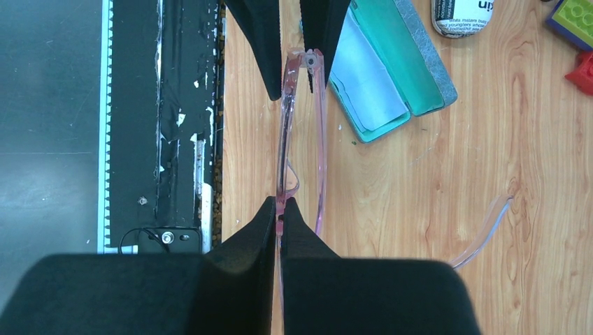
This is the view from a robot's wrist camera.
What's the distance from my viewpoint to the sunglasses at (322, 154)? Measure in centimetres.
35.7 cm
Quick check: how far is the sunglasses at (322, 154) from the point at (284, 204)? Measure in centimetres.
23.0 cm
Relative to the camera, is the light blue cloth at (364, 77) farther off than the open case at (419, 66)? (Y/N)
Y
dist the light blue cloth at (364, 77) to the open case at (419, 66)? Measure in centimetres.
7.2 cm
What's the 3D distance the point at (391, 249) to the point at (95, 109)? Measure in centimetres.
38.4 cm
How far does the point at (138, 224) sit from the point at (138, 242)? Measure in centimetres.
2.1 cm
